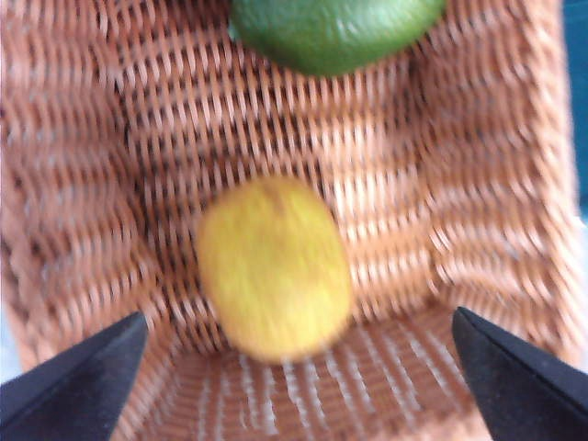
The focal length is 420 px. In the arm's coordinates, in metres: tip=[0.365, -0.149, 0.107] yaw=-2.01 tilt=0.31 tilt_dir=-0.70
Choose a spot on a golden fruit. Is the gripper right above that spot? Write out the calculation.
Golden fruit: at (274, 268)
Going straight down, the gripper lands at: (298, 300)
Offset right in the picture ≈ -0.009 m
Offset up in the picture ≈ 0.011 m
Picture right, in the arm's axes = (cos(yaw), sin(yaw)) = (cos(-2.01), sin(-2.01)) = (-0.425, -0.905)
Picture up, in the arm's axes = (-sin(yaw), cos(yaw)) = (0.905, -0.425)
Move = offset right × picture right + offset up × picture up = -0.009 × (-0.425, -0.905) + 0.011 × (0.905, -0.425) = (0.014, 0.003) m
New position = tip + move = (0.365, -0.149) + (0.014, 0.003) = (0.379, -0.146) m
Distance to move = √(0.014² + 0.003²) = 0.014 m
Lined up (within 0.02 m)? 0.014 < 0.02, so yes
